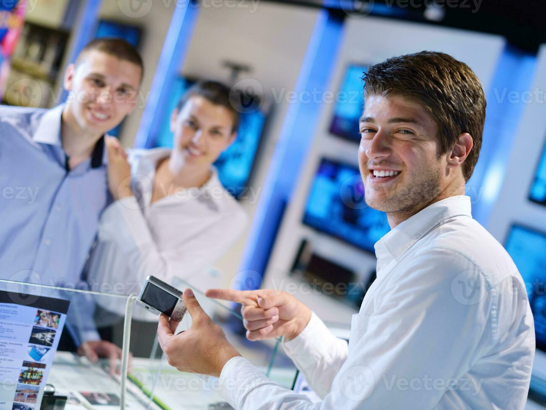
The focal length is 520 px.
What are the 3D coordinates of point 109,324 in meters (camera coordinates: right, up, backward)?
(-0.48, -0.35, -1.51)

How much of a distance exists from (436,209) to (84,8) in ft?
12.0

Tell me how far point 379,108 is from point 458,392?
72cm

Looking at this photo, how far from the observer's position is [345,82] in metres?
4.67

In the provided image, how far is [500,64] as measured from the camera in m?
3.72

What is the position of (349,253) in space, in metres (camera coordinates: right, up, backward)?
(0.66, -0.42, -4.50)

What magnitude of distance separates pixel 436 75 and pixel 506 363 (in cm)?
72

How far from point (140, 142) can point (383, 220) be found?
2.12m

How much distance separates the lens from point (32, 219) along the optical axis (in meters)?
2.84

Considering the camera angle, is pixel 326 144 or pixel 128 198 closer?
pixel 128 198

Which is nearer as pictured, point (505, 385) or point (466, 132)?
point (505, 385)

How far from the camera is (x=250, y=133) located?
4528mm

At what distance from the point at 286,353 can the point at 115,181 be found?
198 centimetres

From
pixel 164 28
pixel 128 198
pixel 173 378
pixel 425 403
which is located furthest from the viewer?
pixel 164 28

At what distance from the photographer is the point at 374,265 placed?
433 cm

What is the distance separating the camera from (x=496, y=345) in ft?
3.55

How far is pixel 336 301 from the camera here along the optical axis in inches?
175

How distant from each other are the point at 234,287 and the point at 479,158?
2356mm

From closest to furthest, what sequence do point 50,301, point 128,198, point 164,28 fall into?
point 50,301 → point 128,198 → point 164,28

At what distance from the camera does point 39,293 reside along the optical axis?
124 centimetres

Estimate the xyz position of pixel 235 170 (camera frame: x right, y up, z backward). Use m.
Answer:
(-0.32, 0.30, -4.45)

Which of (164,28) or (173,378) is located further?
(164,28)

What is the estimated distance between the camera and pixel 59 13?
401 cm
